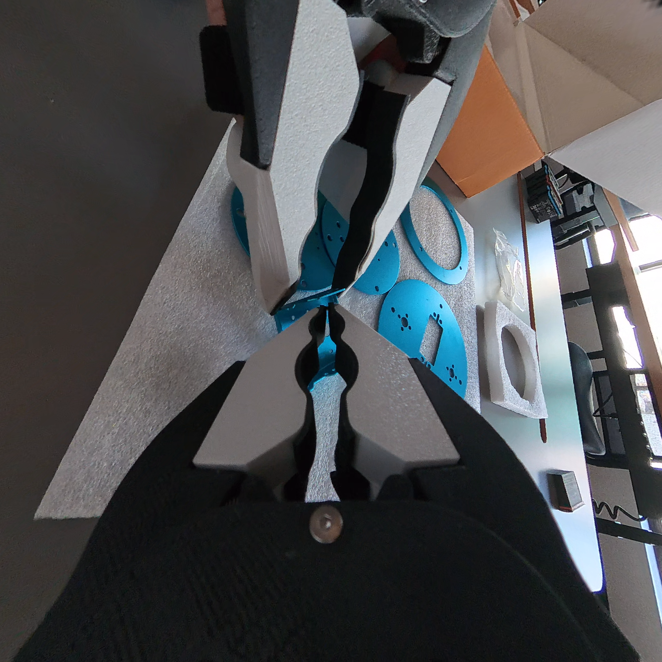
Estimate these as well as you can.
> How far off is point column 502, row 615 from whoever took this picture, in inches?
1.6 inches
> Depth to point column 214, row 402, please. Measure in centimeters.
8.0 centimeters
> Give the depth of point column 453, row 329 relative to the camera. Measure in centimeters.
26.0 centimeters
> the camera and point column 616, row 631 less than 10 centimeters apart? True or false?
true
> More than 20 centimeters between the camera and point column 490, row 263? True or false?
true
